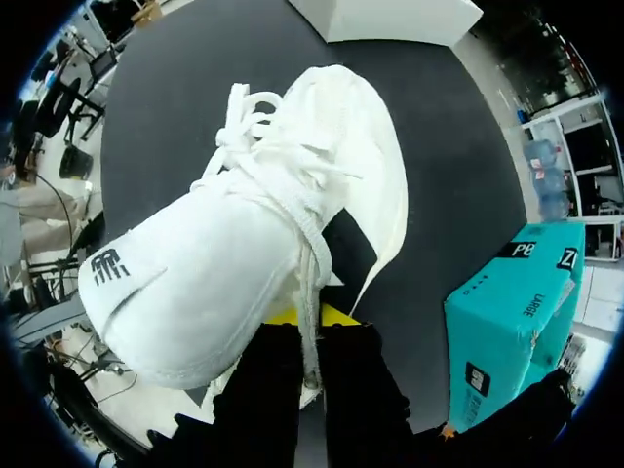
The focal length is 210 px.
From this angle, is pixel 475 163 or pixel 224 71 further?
pixel 475 163

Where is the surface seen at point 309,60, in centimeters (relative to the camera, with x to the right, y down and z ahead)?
(-0.6, -23.1, 21.2)

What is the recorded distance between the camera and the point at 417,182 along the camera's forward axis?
225 millimetres

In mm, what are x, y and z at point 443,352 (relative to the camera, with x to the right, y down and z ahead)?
(201, 191, 232)

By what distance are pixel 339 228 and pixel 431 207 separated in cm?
12.3

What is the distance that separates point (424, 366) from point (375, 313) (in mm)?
145

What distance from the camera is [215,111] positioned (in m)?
0.20

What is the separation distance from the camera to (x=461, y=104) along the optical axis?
9.19 inches

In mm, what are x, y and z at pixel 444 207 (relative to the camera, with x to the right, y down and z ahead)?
(169, -30, 228)

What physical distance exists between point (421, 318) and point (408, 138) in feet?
0.76

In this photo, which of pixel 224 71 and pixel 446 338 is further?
pixel 446 338

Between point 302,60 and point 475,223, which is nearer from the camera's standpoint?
point 302,60

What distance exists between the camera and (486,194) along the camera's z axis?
0.776 feet

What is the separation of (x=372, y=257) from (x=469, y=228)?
0.526 ft

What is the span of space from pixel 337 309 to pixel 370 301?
4.0 cm

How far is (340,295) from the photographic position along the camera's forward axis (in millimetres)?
217

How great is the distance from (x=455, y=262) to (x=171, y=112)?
0.44 meters

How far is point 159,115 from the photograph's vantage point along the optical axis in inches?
7.73

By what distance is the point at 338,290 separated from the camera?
0.22m

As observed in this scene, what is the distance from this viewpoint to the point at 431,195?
0.23 meters

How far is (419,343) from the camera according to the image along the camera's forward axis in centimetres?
22.8
